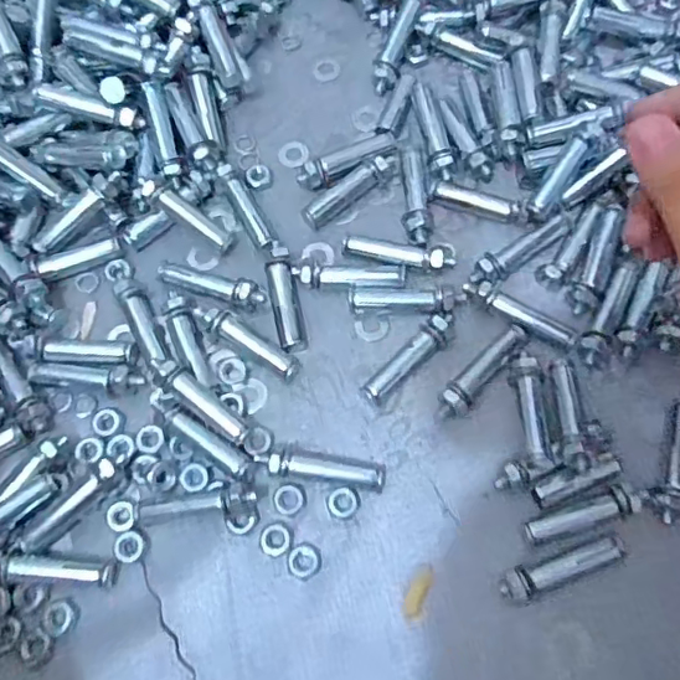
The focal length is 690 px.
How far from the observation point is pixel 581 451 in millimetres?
283

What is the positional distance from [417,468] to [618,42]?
26.0 cm

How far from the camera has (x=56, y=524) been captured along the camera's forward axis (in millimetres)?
299

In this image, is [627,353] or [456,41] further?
[456,41]

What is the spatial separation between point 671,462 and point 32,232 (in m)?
0.321

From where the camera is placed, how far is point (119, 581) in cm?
29.3

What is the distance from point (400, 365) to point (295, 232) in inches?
3.60

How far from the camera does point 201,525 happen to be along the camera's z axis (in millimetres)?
301

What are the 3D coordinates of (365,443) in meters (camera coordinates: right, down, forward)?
(0.012, 0.047, 0.313)

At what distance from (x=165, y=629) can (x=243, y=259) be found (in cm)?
17.2

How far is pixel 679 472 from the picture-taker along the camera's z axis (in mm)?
293

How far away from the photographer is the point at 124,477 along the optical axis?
1.010ft

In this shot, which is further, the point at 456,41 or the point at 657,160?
the point at 456,41

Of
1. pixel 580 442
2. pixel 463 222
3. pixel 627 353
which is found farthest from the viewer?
pixel 463 222

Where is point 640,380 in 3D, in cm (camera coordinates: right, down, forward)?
(13.9, 1.9, 31.9)

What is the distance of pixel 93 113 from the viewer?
354mm

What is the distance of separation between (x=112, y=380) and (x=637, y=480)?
234mm

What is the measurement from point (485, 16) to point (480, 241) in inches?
5.09

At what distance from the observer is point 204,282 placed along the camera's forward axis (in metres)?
0.340

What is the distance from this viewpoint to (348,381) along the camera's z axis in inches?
12.84

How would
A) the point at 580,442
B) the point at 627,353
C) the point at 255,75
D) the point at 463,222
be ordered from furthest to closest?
the point at 255,75 → the point at 463,222 → the point at 627,353 → the point at 580,442

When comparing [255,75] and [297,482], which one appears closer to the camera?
[297,482]

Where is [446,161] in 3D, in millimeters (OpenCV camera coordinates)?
(54, -91, 352)
